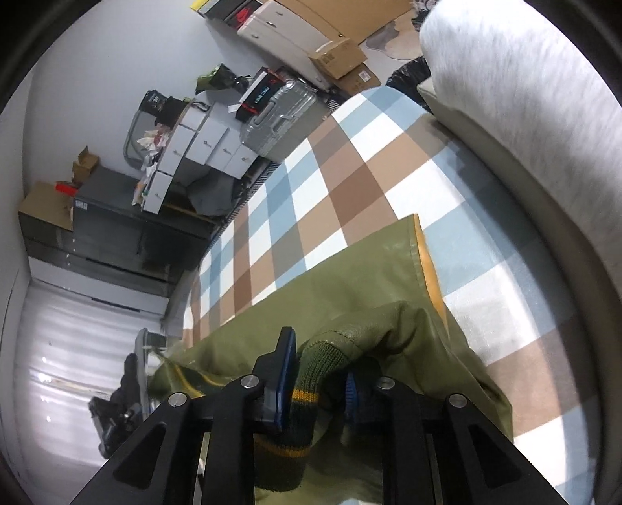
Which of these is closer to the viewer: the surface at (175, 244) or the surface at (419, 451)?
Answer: the surface at (419, 451)
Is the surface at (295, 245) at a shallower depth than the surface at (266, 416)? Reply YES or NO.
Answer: NO
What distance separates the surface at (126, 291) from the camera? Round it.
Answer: around 2.25 m
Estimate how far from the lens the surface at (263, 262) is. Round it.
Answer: around 0.37 m
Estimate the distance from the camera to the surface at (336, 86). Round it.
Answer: around 1.09 m
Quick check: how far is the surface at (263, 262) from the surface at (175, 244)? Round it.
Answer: around 1.94 m
